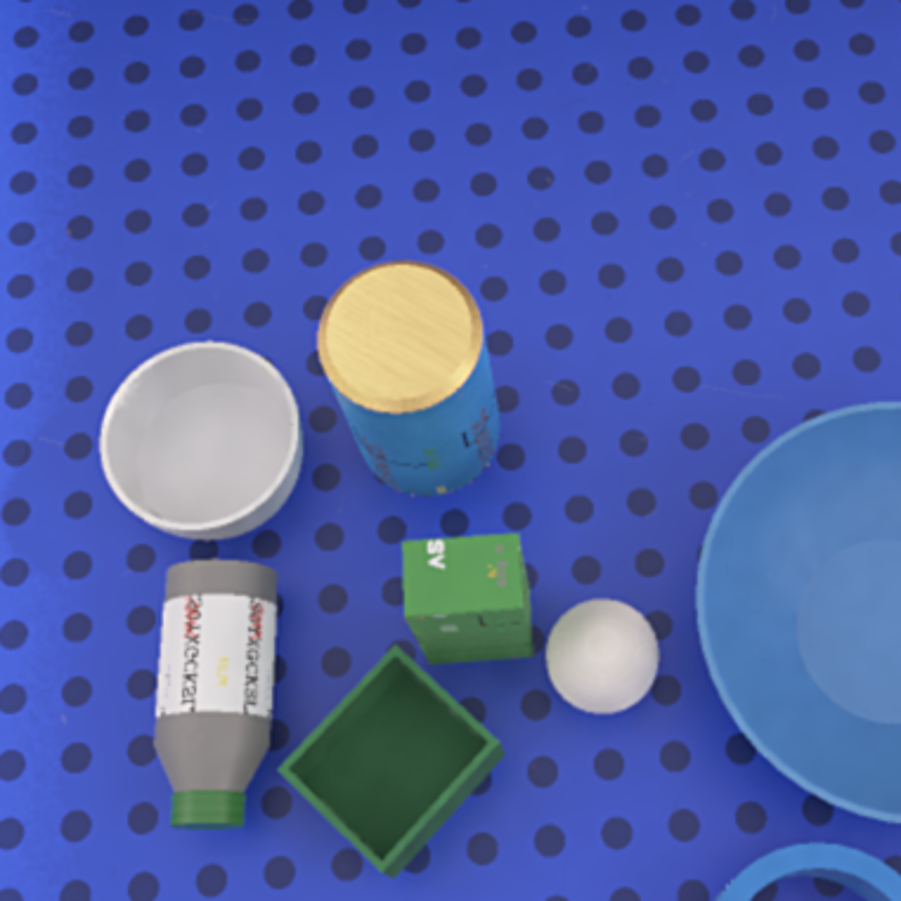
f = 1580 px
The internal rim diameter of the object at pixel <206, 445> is 8 cm.
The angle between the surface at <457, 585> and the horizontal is 0 degrees.
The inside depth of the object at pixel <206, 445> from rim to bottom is 3 cm.
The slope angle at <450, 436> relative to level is 90 degrees.
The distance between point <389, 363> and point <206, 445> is 16 cm.
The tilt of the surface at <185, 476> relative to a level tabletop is 0 degrees.
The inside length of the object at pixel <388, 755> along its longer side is 6 cm.
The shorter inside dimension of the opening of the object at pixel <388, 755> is 5 cm.
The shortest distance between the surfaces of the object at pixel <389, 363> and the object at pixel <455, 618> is 5 cm.
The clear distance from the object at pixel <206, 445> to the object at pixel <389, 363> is 2 cm.
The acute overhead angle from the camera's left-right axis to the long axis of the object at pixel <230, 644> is 90 degrees.
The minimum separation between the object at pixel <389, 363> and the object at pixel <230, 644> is 6 cm.
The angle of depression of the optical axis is 71 degrees.
